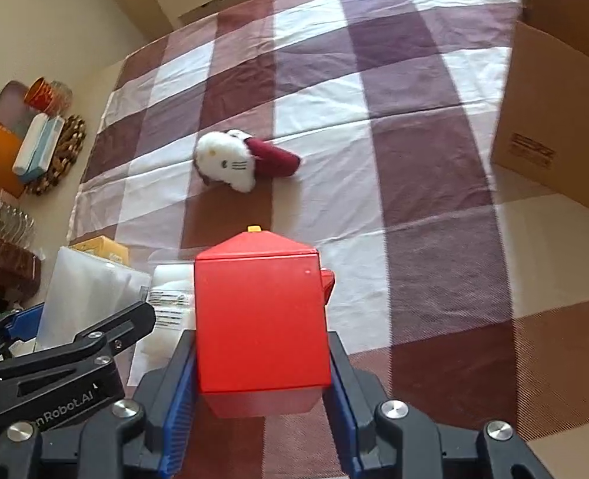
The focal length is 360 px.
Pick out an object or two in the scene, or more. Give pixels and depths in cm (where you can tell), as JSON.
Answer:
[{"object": "red carton", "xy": [260, 325], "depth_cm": 10.1}, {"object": "clear plastic bag", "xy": [167, 302]}]

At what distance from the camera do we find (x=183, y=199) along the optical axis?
0.404m

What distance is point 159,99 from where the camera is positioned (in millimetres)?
505

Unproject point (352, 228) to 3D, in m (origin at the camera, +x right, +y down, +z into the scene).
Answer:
(0.053, -0.010, 0.326)

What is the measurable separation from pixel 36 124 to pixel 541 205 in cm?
77.8

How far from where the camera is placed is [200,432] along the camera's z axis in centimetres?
29.2

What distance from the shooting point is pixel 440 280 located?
28.3cm

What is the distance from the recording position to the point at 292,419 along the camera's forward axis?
0.276 metres

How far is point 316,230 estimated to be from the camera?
336mm

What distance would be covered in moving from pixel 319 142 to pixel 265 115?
0.088 m

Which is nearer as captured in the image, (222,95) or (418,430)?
(418,430)

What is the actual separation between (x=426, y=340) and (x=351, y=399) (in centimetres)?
21.1

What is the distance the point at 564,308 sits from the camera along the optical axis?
0.777 feet

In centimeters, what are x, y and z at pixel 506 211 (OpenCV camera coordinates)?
(19.1, -2.5, 28.4)

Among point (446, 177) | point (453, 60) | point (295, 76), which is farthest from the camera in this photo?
point (295, 76)

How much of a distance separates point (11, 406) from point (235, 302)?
89 millimetres

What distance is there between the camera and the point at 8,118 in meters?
0.566

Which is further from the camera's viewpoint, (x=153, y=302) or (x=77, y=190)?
(x=77, y=190)
